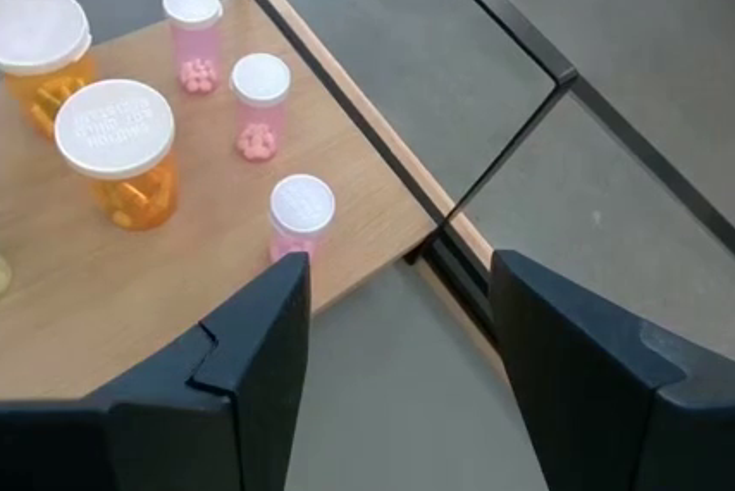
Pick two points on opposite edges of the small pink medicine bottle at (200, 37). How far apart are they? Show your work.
Real size ≈ 2.2 cm
Opposite edges: (172, 37), (219, 37)
Size in the image = 219 - 172 = 47 px
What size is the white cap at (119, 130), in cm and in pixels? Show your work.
Real size ≈ 4.4 cm
Opposite edges: (55, 130), (172, 130)
Size in the image = 172 - 55 = 117 px
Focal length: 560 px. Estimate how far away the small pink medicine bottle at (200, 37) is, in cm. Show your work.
Distance from the camera = focal length × real size / size in the image = 560 × 2.2 / 47 = 26.2 cm
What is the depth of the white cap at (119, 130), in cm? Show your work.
Distance from the camera = focal length × real size / size in the image = 560 × 4.4 / 117 = 21.1 cm
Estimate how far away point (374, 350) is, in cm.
31.1
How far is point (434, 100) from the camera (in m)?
1.360
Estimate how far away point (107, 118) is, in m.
0.225
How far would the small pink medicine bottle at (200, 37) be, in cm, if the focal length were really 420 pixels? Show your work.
Distance from the camera = focal length × real size / size in the image = 420 × 2.2 / 47 = 19.7 cm
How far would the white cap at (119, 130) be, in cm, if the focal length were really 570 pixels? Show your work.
Distance from the camera = focal length × real size / size in the image = 570 × 4.4 / 117 = 21.4 cm
